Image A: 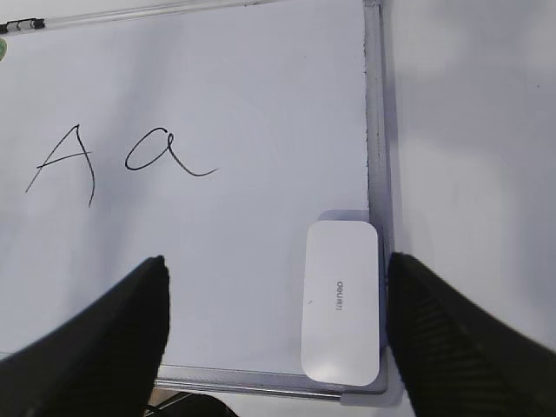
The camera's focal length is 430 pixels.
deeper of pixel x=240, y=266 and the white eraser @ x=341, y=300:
pixel x=240, y=266
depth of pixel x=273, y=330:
38.1 centimetres
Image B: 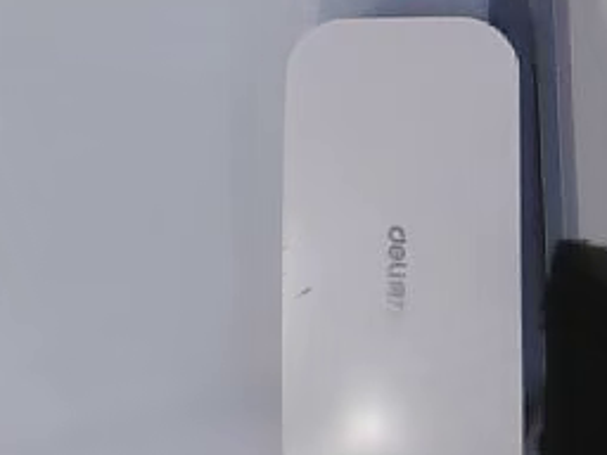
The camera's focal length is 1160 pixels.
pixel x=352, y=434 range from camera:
31.0 centimetres
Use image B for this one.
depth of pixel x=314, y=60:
31.1 centimetres
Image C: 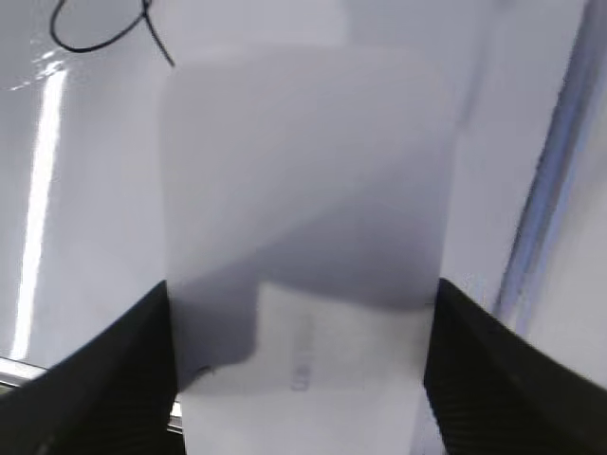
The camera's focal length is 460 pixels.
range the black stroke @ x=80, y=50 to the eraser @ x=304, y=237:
21.8 centimetres
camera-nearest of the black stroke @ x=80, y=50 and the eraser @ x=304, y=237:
the eraser
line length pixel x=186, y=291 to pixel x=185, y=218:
1.7 centimetres
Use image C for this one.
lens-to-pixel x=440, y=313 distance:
10.1 centimetres
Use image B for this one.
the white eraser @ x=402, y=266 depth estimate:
30.2 centimetres
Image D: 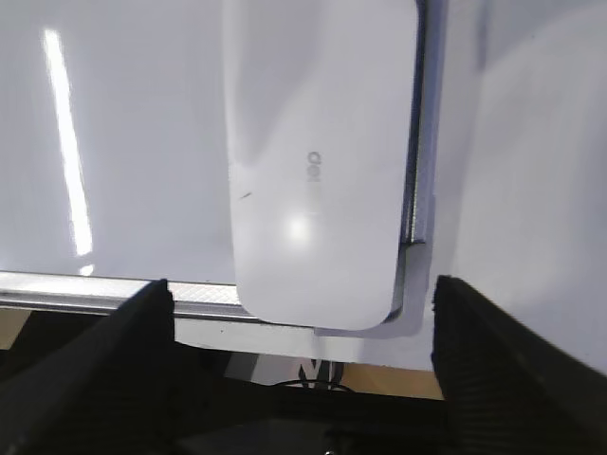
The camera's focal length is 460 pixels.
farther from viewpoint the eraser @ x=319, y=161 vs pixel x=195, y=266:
pixel x=195, y=266
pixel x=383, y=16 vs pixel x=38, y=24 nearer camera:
pixel x=383, y=16
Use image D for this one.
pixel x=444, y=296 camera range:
11.0 centimetres
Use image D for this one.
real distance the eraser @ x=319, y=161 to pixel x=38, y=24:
12.9 centimetres
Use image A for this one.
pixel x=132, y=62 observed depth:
53.4 centimetres
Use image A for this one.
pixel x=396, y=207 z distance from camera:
40.3 centimetres
